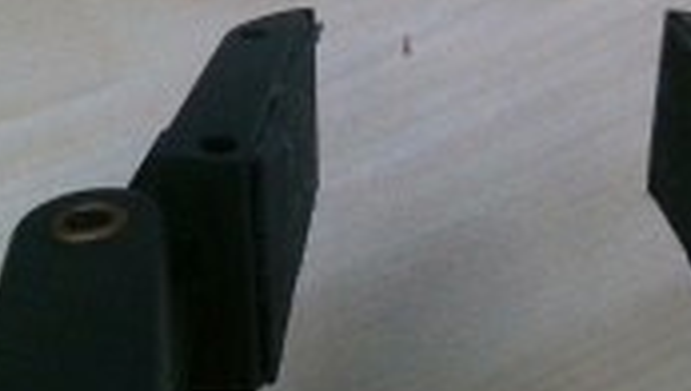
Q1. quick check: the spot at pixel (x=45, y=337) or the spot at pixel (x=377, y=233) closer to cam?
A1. The spot at pixel (x=45, y=337) is nearer.

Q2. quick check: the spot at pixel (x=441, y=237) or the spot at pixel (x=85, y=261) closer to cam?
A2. The spot at pixel (x=85, y=261) is nearer.

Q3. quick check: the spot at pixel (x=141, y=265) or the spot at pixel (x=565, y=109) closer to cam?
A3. The spot at pixel (x=141, y=265) is nearer.

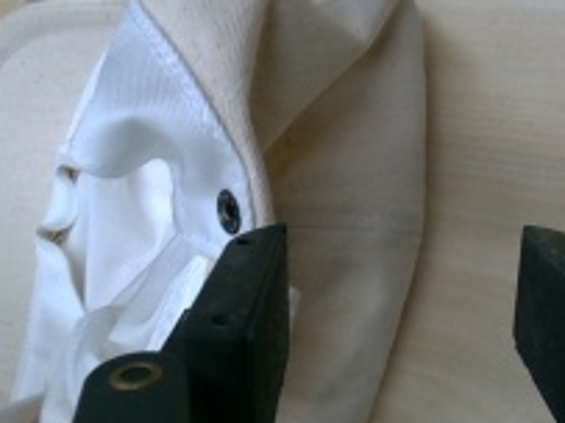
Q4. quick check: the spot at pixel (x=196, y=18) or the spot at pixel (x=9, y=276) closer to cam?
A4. The spot at pixel (x=196, y=18) is nearer.

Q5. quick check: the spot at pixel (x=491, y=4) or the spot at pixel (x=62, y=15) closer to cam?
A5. The spot at pixel (x=491, y=4) is nearer.

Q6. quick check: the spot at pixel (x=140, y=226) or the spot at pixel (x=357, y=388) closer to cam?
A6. The spot at pixel (x=357, y=388) is nearer.

